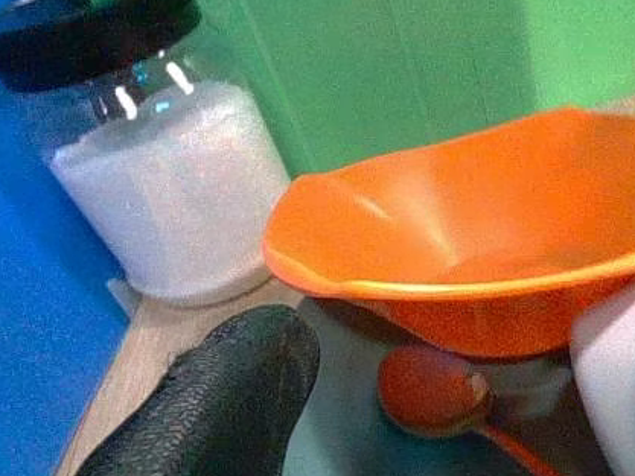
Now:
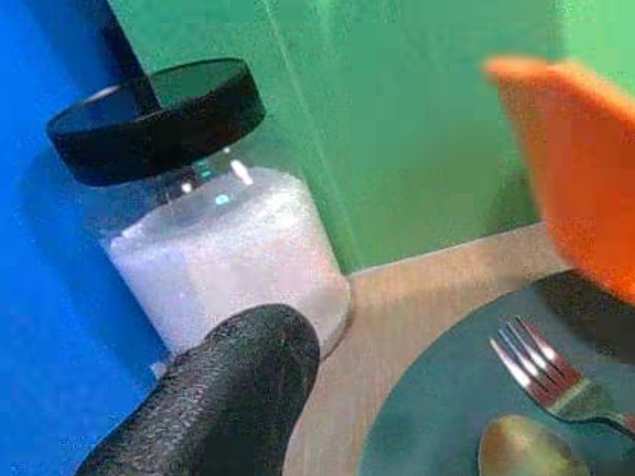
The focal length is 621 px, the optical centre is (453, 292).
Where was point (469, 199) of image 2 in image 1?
[421, 111]
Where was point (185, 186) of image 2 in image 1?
[119, 89]
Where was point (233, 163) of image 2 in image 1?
[171, 67]
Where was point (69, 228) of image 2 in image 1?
[7, 141]
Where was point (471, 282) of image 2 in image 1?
hidden
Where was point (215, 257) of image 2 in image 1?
[160, 167]
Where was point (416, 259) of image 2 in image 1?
hidden
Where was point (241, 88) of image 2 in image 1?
out of view
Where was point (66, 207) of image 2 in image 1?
[2, 118]
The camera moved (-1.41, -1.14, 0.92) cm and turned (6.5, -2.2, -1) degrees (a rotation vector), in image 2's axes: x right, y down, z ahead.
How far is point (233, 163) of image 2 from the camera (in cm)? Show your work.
In image 1: (171, 67)
Lens distortion: small
Without the rotation = (171, 67) rotated by (-6.5, 2.2, 1) degrees = (211, 142)
Disparity in x = 211 - 233 = -22 px
Pixels from centre = 211 - 453 = -242 px
Depth = (focal length × move right - pixels from centre × move ahead) / disparity = (621 × (-1.41) - (-242) × 0.92) / (-22) = (-875.61 - (-222.64)) / (-22) = -652.97 / (-22) = 29.7 cm
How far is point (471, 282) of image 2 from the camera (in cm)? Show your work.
In image 1: hidden, so can't triangulate
Depth ≈ 38.1 cm
